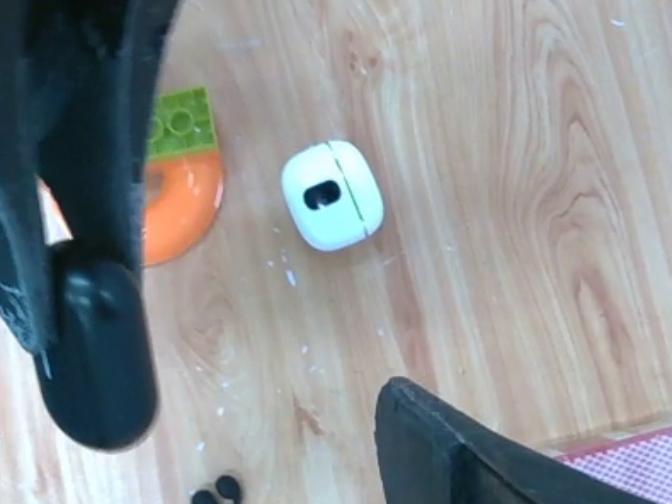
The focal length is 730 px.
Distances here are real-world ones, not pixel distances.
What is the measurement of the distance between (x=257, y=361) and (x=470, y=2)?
226mm

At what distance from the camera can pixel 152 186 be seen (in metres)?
0.390

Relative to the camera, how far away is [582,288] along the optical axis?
40.1 cm

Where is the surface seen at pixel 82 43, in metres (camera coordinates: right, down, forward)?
(-0.064, -0.053, 0.181)

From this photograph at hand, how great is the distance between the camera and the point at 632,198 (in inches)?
16.14

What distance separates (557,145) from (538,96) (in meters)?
0.028

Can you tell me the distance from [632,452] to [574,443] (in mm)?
26

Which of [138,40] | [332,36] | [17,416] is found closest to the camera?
[138,40]

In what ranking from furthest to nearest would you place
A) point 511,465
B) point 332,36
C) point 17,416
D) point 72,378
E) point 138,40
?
point 332,36 → point 17,416 → point 72,378 → point 138,40 → point 511,465

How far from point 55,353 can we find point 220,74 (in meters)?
0.245

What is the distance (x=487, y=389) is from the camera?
38.9 cm

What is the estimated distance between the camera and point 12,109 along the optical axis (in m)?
0.155

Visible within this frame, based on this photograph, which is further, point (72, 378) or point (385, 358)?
point (385, 358)

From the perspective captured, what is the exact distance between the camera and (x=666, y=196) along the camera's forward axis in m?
0.412

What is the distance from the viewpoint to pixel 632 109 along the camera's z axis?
0.418 m

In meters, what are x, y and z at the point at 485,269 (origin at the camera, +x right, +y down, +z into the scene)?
(0.076, 0.010, 0.399)

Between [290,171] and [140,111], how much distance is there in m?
0.194

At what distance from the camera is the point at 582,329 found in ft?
1.304

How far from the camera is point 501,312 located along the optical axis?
396 millimetres

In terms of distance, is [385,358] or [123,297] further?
[385,358]

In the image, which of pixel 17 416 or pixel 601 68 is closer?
pixel 17 416

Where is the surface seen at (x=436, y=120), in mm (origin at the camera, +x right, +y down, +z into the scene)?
(51, -70, 409)

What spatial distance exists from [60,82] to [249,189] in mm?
207
